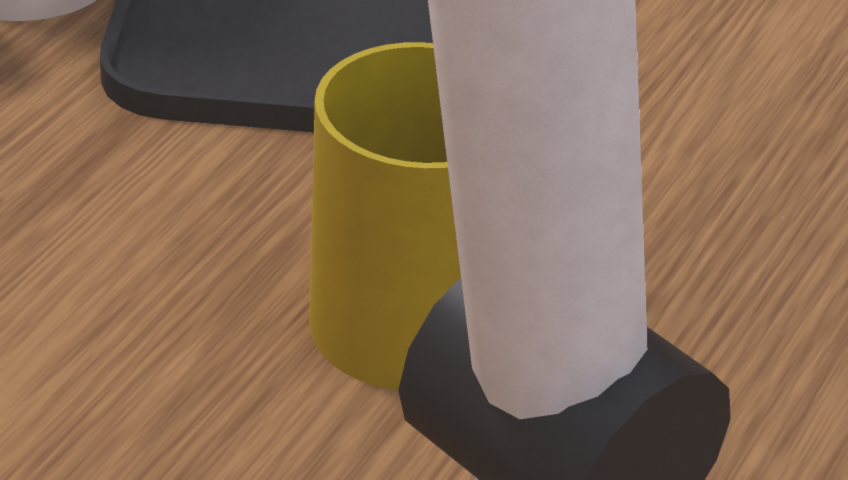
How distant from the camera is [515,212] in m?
0.535

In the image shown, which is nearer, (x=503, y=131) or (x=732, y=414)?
(x=503, y=131)

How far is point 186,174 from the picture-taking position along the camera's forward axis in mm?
928

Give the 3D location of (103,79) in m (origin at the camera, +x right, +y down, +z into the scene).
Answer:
(-0.135, -0.068, 0.967)

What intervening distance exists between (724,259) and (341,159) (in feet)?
0.632

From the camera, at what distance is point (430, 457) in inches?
31.77

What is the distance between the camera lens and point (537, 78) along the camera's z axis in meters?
0.503

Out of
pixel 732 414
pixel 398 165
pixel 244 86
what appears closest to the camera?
pixel 398 165

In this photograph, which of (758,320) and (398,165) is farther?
(758,320)

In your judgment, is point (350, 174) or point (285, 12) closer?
point (350, 174)

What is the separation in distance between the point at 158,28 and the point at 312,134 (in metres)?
0.099

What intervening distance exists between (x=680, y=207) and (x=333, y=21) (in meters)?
0.188

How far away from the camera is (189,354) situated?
843 mm

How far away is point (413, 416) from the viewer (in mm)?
625

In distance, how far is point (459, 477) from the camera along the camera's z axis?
80.0cm

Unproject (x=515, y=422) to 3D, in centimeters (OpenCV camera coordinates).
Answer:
(2.4, 4.7, 59.2)

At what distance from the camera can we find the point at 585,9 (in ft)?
1.616

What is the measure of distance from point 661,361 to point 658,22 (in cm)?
46.3

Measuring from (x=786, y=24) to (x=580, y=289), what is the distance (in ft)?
1.677

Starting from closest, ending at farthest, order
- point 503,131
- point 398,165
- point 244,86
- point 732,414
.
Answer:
point 503,131 → point 398,165 → point 732,414 → point 244,86

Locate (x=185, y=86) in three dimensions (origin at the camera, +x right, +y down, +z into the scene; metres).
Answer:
(-0.101, -0.065, 0.970)

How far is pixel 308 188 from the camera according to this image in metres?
0.924

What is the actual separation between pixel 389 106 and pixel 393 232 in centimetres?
7.0
